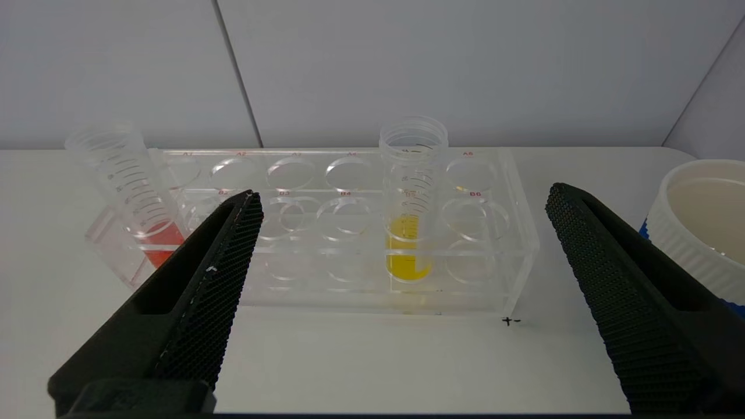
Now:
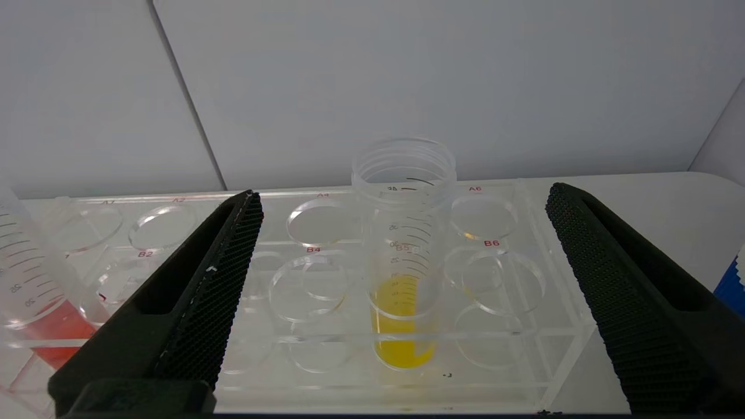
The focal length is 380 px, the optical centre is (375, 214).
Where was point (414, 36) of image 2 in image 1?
[428, 23]
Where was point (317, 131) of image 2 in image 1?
[343, 99]
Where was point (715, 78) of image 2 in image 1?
[686, 66]
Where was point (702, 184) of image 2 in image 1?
[668, 158]
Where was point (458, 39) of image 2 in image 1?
[466, 26]
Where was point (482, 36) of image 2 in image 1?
[487, 24]
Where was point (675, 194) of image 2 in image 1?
[643, 165]
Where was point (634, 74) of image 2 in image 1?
[616, 60]
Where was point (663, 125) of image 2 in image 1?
[641, 106]
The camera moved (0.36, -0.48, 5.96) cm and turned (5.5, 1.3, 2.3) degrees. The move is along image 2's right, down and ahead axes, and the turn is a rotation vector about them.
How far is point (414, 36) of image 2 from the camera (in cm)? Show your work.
In image 1: (428, 23)
Lens distortion: small
Without the rotation = (428, 23) rotated by (-5.5, -1.3, -2.3) degrees = (411, 65)
Shift in y = 65 − 36 = 29 px
Pixels from centre = 65 − 214 = -149 px
Depth = (focal length × move down − pixels from centre × move ahead) / shift = (380 × (-0.48) − (-149) × 5.96) / 29 = (-182.4 − (-888.04)) / 29 = 705.64 / 29 = 24.3 cm
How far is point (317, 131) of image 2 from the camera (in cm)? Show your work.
In image 1: (343, 99)
Lens distortion: small
Without the rotation = (343, 99) rotated by (-5.5, -1.3, -2.3) degrees = (331, 139)
Shift in x = 331 − 317 = 14 px
Pixels from centre = 331 − 375 = -44 px
Depth = (focal length × move right − pixels from centre × move ahead) / shift = (380 × 0.36 − (-44) × 5.96) / 14 = (136.8 − (-262.24)) / 14 = 399.04 / 14 = 28.5 cm
